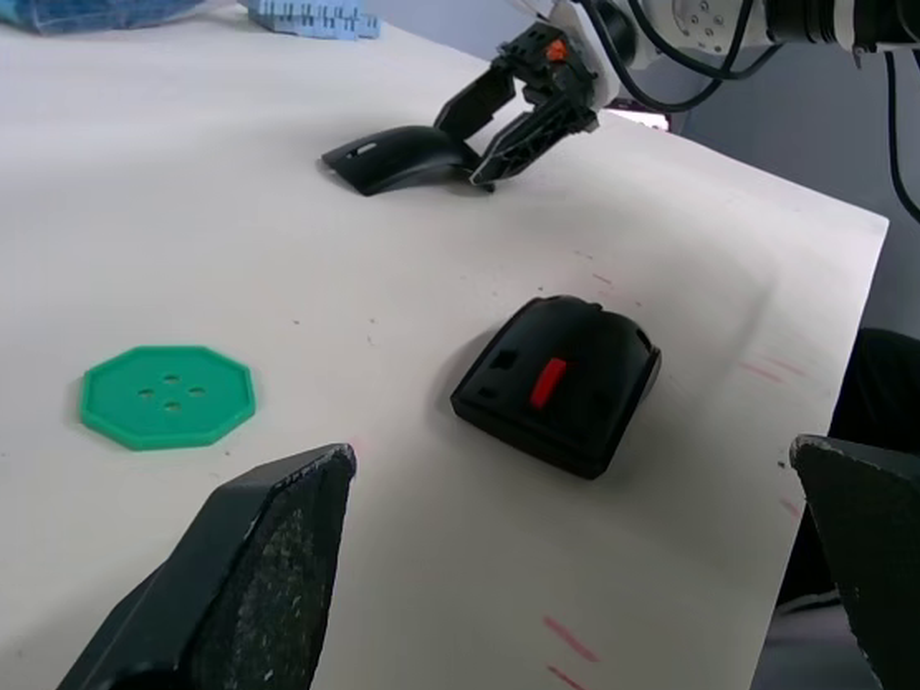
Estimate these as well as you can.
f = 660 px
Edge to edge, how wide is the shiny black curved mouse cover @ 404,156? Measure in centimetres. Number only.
3.5
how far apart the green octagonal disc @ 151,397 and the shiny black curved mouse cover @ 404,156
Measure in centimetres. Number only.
24.8
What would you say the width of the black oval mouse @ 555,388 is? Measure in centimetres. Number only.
5.7
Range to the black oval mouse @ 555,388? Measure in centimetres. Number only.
22.3
